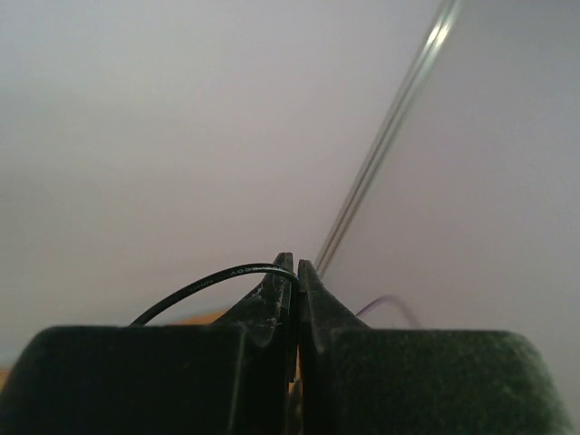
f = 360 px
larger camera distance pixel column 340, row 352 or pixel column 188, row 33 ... pixel column 188, row 33
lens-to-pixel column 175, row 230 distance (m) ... 0.697
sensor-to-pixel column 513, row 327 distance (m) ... 0.736
